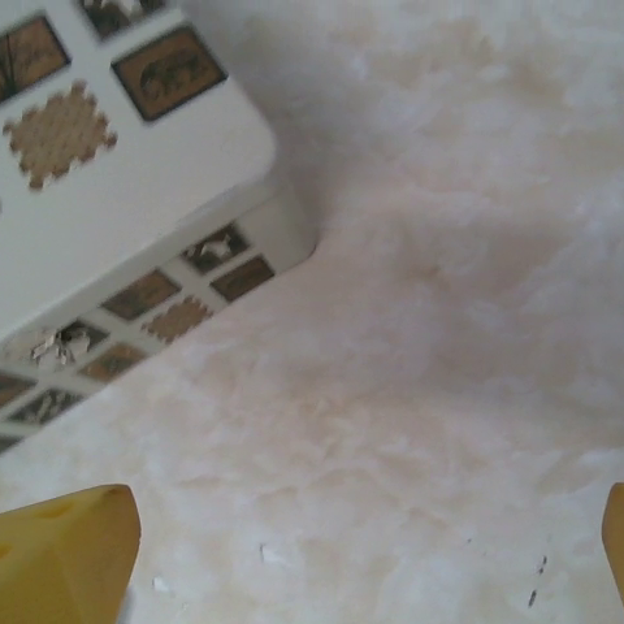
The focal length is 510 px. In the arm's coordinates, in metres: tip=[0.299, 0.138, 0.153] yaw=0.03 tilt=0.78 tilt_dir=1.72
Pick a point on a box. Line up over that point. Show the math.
Box: pixel (124, 202)
Where the gripper would land: (406, 496)
Gap right in the picture ≈ -0.100 m
Gap up in the picture ≈ 0.106 m
Picture right, in the arm's axes = (cos(yaw), sin(yaw)) = (cos(0.03), sin(0.03)) = (1.000, 0.030)
Picture up, in the arm's axes = (-sin(yaw), cos(yaw)) = (-0.030, 1.000)
Move = gap right × picture right + gap up × picture up = -0.100 × (1.000, 0.030) + 0.106 × (-0.030, 1.000) = (-0.103, 0.103) m
New position = tip + move = (0.299, 0.138) + (-0.103, 0.103) = (0.196, 0.241) m
Distance to move = √((-0.103)² + 0.103²) = 0.146 m
Lined up to begin with (within 0.02 m)? 0.146 ≥ 0.02, so no
